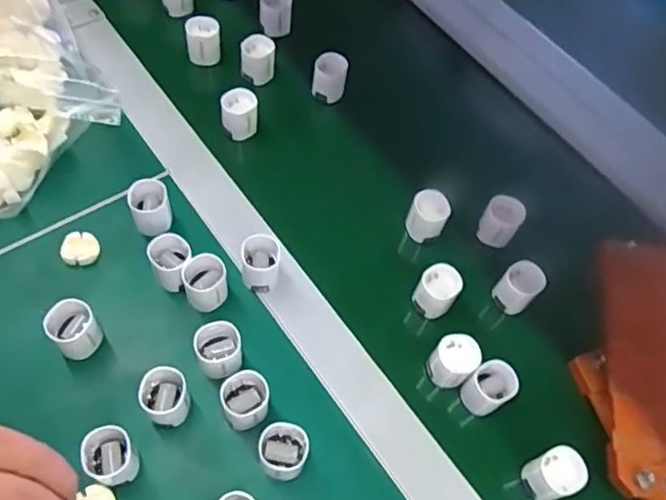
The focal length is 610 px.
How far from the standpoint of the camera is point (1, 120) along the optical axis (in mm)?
519

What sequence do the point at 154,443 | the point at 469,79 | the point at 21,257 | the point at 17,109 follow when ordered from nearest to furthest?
the point at 154,443, the point at 21,257, the point at 17,109, the point at 469,79

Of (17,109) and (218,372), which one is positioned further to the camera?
(17,109)

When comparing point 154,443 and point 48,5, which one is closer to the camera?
point 154,443

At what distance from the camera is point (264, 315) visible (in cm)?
46.1

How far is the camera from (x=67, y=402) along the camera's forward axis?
0.418m

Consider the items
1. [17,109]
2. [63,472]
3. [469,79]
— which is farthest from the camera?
[469,79]

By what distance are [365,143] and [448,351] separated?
25.5 centimetres

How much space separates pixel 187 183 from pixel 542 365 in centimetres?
33.5

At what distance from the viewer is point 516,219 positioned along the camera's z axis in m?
0.513

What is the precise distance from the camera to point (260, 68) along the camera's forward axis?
0.577 meters

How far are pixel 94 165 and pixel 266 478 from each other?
0.958 ft

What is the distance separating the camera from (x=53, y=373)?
17.00 inches

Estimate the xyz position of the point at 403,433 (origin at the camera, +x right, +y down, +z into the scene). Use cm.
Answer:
(5.1, 13.1, 44.0)

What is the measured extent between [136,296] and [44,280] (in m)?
0.070

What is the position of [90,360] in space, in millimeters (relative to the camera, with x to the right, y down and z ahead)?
(-173, 79, 437)

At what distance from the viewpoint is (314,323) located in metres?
0.467

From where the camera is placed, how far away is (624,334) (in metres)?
0.436

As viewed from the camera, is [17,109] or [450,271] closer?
[450,271]

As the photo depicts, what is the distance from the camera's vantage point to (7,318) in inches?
17.71

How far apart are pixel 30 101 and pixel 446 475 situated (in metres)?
0.446

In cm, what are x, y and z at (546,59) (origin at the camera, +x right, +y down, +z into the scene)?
(27.0, -24.0, 77.6)
